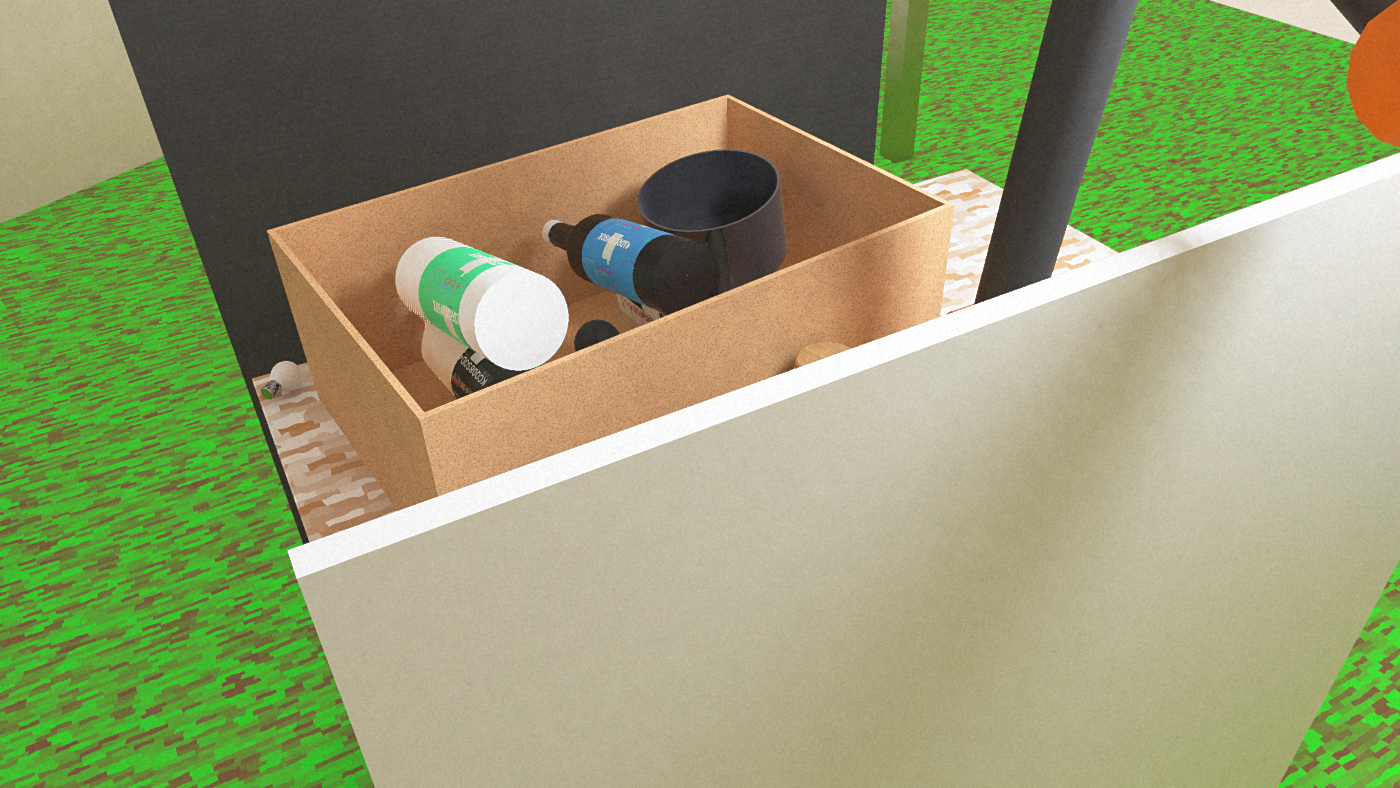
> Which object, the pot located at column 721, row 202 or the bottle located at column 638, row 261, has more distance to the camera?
the pot
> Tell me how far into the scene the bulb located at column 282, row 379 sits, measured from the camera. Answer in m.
1.21m
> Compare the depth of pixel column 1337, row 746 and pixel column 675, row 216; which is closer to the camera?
pixel column 675, row 216
